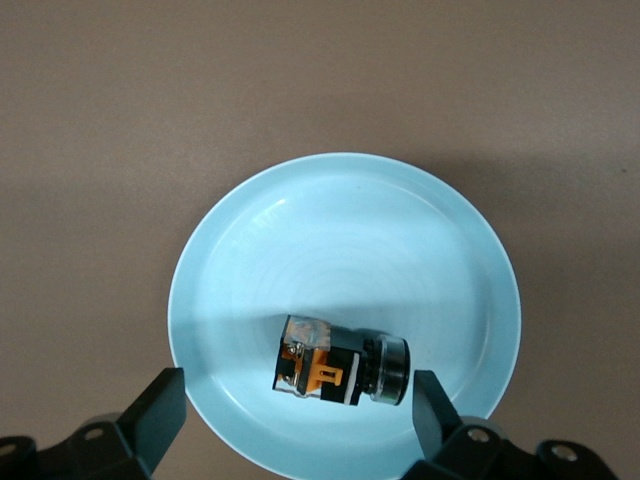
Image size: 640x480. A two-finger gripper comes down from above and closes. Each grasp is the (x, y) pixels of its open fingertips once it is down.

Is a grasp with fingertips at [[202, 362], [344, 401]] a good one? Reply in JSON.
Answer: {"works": false, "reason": "slips"}

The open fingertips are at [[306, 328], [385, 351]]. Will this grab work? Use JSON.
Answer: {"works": false, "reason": "too_narrow"}

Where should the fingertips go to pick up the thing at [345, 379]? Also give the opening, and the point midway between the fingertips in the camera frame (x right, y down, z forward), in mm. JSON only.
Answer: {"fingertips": [[321, 417], [345, 291]], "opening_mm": 77, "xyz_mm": [5, 63, 216]}

